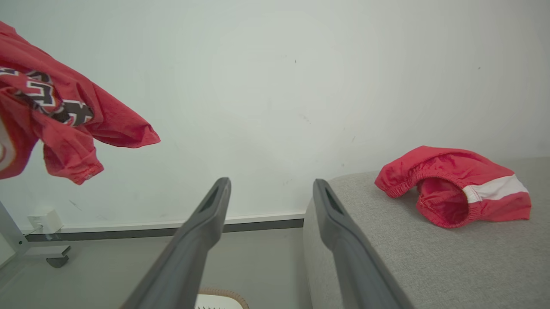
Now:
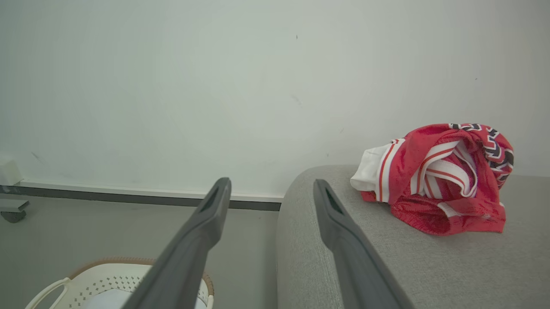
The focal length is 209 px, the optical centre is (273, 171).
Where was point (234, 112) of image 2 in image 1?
[248, 138]
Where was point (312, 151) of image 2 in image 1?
[327, 163]
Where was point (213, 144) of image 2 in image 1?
[233, 171]
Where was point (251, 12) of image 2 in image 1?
[251, 48]
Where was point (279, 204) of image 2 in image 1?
[302, 220]
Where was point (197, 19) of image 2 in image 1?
[205, 63]
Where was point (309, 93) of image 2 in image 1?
[315, 110]
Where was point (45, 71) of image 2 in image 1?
hidden
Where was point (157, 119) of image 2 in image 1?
[179, 156]
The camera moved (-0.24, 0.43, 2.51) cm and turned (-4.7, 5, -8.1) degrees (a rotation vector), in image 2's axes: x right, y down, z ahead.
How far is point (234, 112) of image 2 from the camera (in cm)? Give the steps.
In image 1: (248, 138)
Lens distortion: small
Corrected for the turn = (248, 138) rotated by (4.7, -5, 8.1) degrees = (235, 115)
Parallax in y = 115 - 112 = 3 px, too small to triangulate
Depth ~ 64.9 cm
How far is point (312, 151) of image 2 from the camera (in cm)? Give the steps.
In image 1: (327, 163)
Lens distortion: small
Corrected for the turn = (327, 163) rotated by (4.7, -5, 8.1) degrees = (310, 152)
Parallax in x = 310 - 312 = -2 px, too small to triangulate
Depth ~ 71.8 cm
